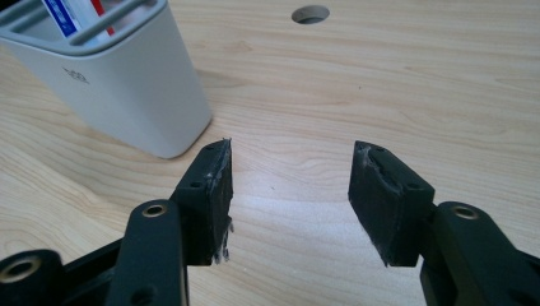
> Please tell me the depth of the surface at (213, 254) as seen from the camera. Roughly is fine.
8cm.
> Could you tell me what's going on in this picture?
A black two-fingered gripper is open above a light wood-grain tabletop, with a pale plastic container holding something at the upper left and a round hole in the table near the top.
> Which is farther from the spot the photo was taken from, the surface at (479, 143) or the surface at (17, 137)?
The surface at (17, 137).
> how far away is the surface at (117, 147) from the camera in this shot
Roughly is fine.
27cm.
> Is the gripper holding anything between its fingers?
No, it's empty.
> Does the holder located at (120, 79) lie beyond 8cm of the camera? True or false?
True.
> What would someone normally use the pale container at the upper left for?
It is normally used for holding small items upright and keeping them tidy.
